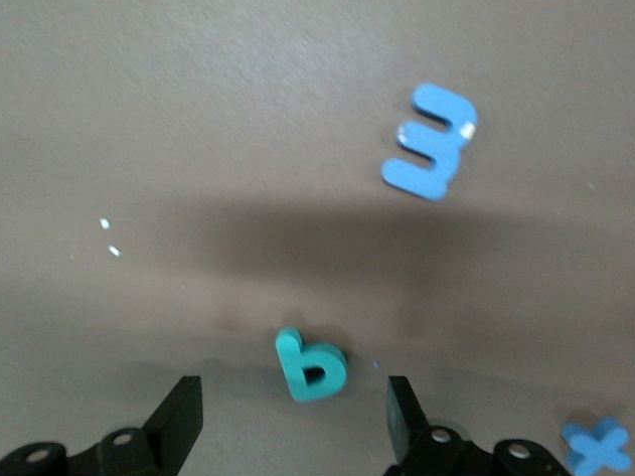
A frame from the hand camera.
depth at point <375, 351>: 165 millimetres
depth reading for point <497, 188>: 147 millimetres
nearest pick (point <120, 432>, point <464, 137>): Point <120, 432>
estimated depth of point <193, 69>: 141 millimetres
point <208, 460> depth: 182 millimetres
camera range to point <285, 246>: 155 millimetres
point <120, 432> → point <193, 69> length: 121 millimetres
